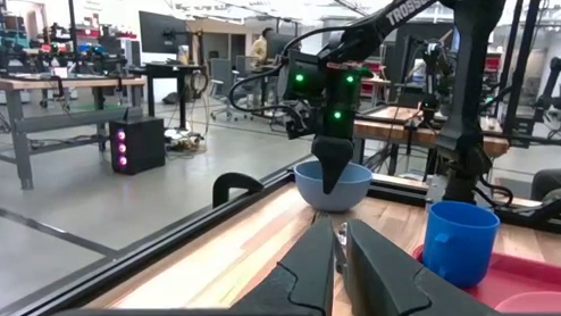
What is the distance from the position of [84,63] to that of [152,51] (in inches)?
23.29

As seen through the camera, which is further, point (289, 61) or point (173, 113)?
point (173, 113)

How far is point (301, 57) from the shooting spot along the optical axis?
578 mm

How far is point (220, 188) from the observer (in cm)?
74.3

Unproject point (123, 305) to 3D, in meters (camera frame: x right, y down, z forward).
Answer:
(-0.172, 0.162, 0.411)

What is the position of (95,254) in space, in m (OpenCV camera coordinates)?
(-1.077, 0.565, 2.214)

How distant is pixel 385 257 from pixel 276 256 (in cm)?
46.6

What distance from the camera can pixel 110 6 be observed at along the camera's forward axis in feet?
16.732

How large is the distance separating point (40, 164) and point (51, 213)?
4.348 feet

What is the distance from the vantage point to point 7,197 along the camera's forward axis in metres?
2.970

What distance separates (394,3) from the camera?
591 millimetres

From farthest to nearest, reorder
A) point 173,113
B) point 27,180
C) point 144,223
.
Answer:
point 173,113 → point 27,180 → point 144,223

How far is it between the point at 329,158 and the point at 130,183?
3.164m

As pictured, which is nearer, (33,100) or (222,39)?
(33,100)

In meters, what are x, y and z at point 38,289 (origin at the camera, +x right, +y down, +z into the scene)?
(-1.190, 0.648, 1.868)

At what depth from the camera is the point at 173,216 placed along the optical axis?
2777 millimetres

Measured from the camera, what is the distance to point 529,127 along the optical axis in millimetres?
1907

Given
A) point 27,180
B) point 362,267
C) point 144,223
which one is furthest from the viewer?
point 27,180

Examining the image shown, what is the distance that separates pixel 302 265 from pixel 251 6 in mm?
5707

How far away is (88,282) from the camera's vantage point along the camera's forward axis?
0.429 metres

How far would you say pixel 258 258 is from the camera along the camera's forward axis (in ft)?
1.702

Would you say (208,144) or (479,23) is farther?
(208,144)

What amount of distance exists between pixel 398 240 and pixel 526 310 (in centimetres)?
22.0
